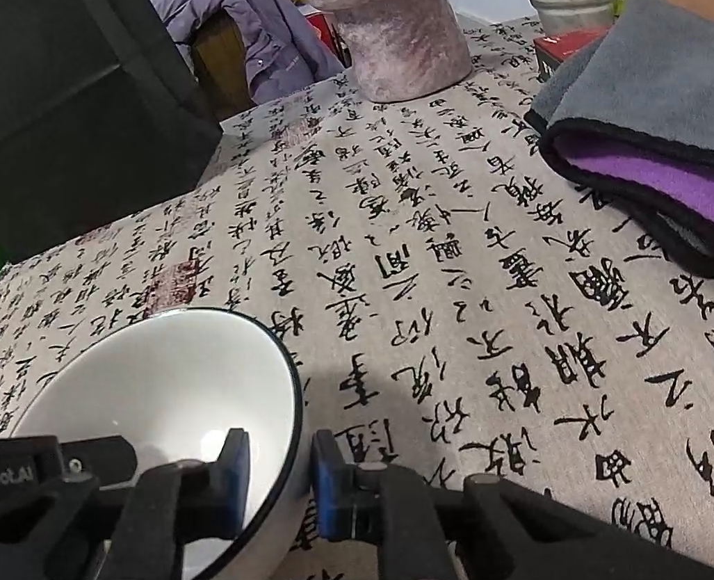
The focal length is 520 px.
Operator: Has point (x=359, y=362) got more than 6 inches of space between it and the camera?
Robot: Yes
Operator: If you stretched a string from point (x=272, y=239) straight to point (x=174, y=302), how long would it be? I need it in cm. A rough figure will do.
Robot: 7
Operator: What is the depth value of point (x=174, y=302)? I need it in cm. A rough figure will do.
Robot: 31
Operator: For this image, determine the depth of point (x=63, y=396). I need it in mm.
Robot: 162
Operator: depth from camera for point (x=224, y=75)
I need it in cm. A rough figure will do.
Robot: 101
